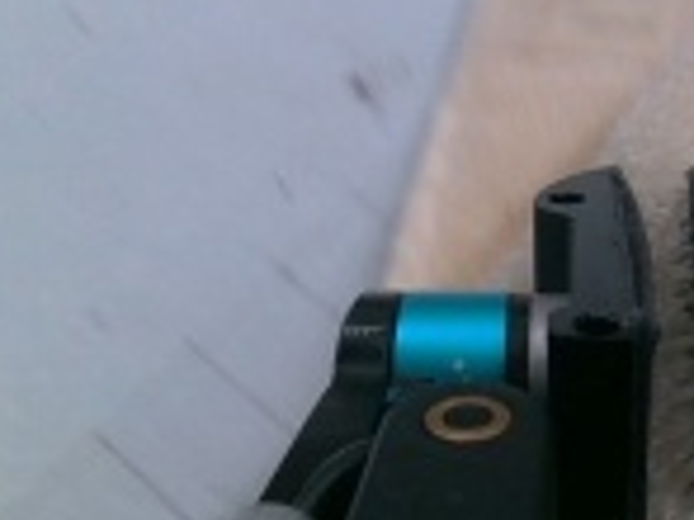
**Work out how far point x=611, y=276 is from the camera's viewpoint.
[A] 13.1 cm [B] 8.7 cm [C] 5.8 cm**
B

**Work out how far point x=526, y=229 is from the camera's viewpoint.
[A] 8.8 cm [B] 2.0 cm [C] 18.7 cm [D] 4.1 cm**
C

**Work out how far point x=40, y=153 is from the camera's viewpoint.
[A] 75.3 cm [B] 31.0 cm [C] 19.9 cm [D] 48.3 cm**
C

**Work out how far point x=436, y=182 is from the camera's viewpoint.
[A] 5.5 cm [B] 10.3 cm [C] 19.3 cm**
C

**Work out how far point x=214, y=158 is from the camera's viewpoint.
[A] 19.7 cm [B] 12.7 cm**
A

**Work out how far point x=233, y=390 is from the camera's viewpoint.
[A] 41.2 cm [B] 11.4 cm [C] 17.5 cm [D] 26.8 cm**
C

